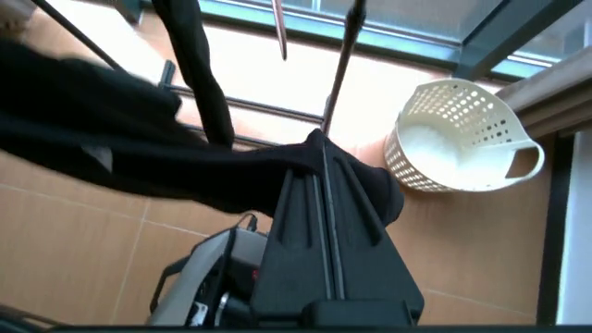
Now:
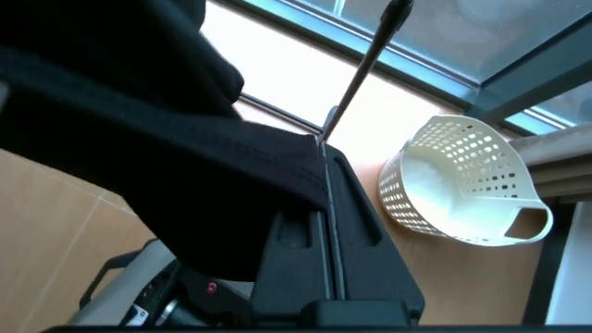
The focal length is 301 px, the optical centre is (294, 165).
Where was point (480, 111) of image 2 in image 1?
[466, 68]
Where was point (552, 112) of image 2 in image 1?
[536, 53]
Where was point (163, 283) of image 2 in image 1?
[214, 280]
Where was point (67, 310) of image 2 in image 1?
[141, 315]
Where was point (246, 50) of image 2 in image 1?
[239, 60]
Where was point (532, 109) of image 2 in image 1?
[515, 54]
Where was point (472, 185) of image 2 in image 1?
[470, 138]
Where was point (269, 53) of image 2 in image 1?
[260, 58]
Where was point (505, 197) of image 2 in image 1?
[501, 143]
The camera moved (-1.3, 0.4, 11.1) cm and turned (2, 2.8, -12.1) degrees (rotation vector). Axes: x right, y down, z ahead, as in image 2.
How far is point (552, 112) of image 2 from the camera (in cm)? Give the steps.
Match in image 1: (536, 53)
Lens distortion: small
Corrected for the turn = (536, 53) rotated by (-2, -2.8, 12.1) degrees = (527, 118)
Parallax in x = 527 - 552 = -25 px
Pixels from centre = 527 - 294 = 233 px
Depth = (focal length × move right - pixels from centre × move ahead) / parallax = (301 × (-1.3) - 233 × 11.1) / (-25) = (-391.3 - 2586.3) / (-25) = -2977.6 / (-25) = 119.1 cm
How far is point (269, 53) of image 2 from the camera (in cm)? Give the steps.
Match in image 1: (260, 58)
Lens distortion: small
Corrected for the turn = (260, 58) rotated by (-2, -2.8, 12.1) degrees = (268, 63)
Parallax in y = 63 - 53 = 10 px
Pixels from centre = 63 - 165 = -102 px
Depth = (focal length × move down - pixels from centre × move ahead) / parallax = (301 × 0.4 - (-102) × 11.1) / 10 = (120.4 - (-1132.2)) / 10 = 1252.6 / 10 = 125.3 cm
